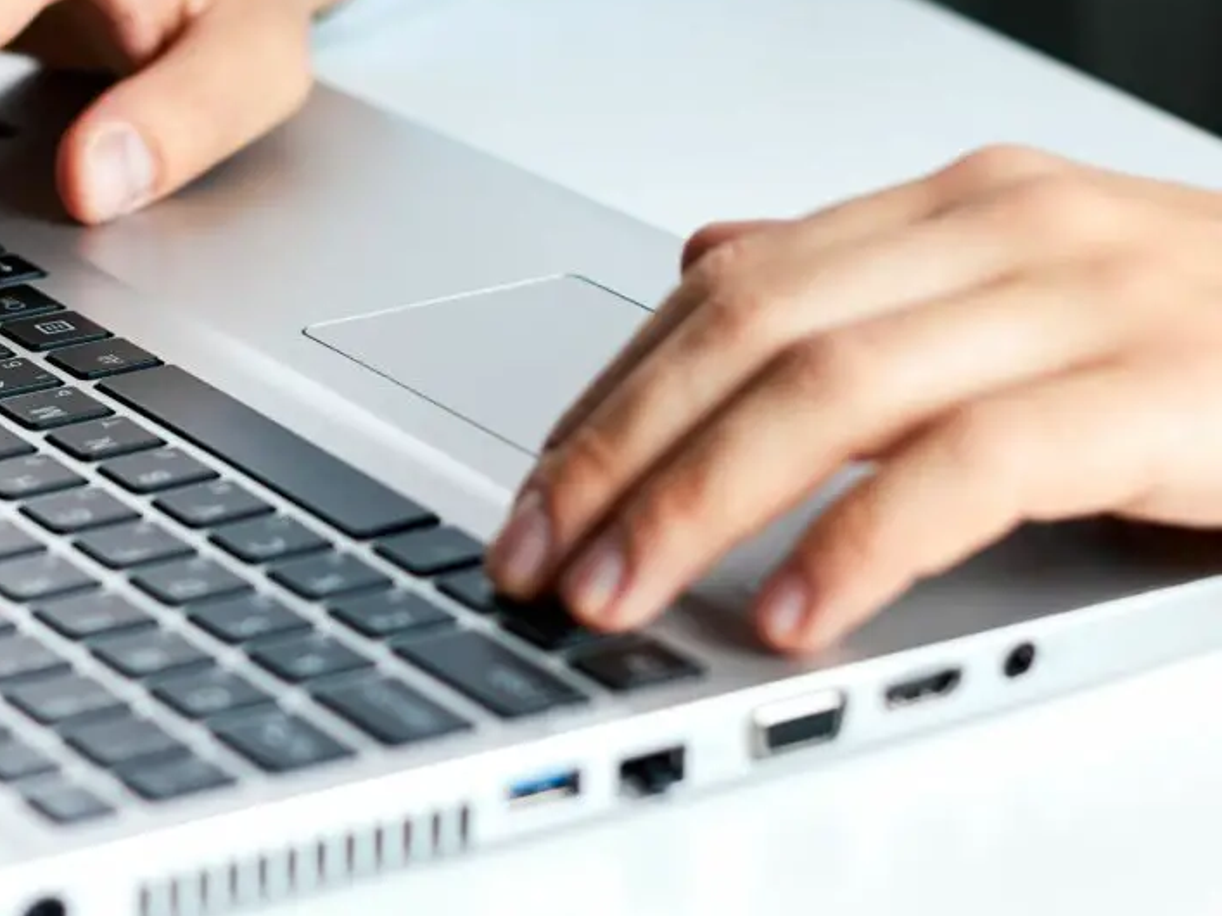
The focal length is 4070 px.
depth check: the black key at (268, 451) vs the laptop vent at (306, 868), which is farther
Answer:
black key
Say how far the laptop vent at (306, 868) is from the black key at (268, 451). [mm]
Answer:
164
